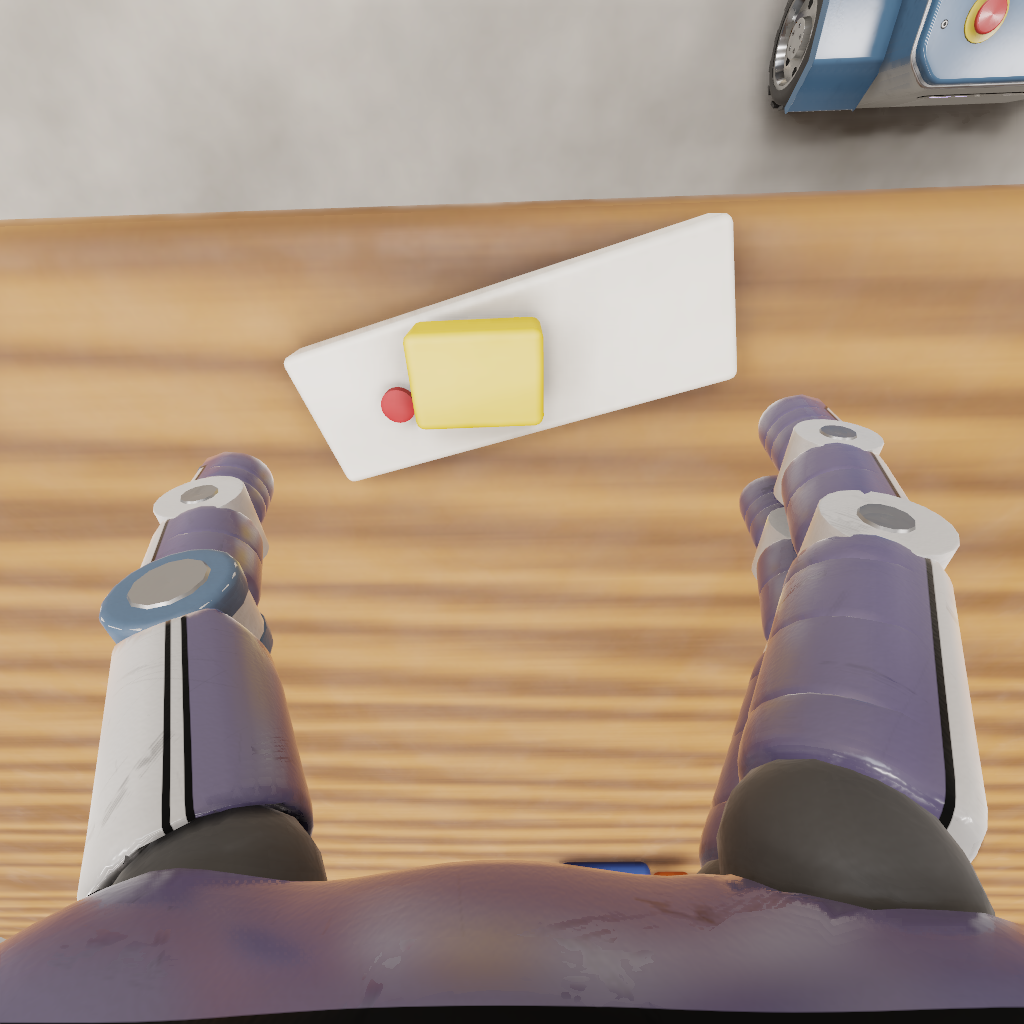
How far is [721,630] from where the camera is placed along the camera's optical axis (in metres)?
0.336

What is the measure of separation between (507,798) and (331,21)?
118.2 centimetres

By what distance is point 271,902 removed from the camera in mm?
35

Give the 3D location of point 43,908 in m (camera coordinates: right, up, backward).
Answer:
(-0.677, -0.573, -0.664)

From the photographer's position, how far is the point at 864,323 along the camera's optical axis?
219 mm

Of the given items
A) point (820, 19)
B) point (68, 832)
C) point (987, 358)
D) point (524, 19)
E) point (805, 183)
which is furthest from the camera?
point (805, 183)

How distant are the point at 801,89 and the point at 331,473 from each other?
35.40 inches

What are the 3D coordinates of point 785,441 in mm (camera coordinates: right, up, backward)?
(62, 16, -105)

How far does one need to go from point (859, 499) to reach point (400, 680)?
1.173 feet

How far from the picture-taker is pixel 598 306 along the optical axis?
0.638 ft

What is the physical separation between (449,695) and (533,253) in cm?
32.6

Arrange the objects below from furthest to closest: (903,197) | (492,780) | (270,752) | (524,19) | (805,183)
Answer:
(805,183), (524,19), (492,780), (903,197), (270,752)

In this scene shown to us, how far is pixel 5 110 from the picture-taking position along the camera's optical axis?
824 mm

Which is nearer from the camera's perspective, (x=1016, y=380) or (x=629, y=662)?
(x=1016, y=380)

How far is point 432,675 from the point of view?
366 mm

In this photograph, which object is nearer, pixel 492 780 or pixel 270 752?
pixel 270 752

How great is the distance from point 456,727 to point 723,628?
0.240 meters

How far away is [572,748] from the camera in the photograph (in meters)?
0.425

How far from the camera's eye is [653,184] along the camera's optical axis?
88.1cm

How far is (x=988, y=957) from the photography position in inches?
1.04

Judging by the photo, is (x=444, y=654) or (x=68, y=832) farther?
(x=68, y=832)

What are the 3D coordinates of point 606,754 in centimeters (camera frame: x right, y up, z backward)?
(8.8, -22.7, -43.0)

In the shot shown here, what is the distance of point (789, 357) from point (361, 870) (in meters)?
0.719
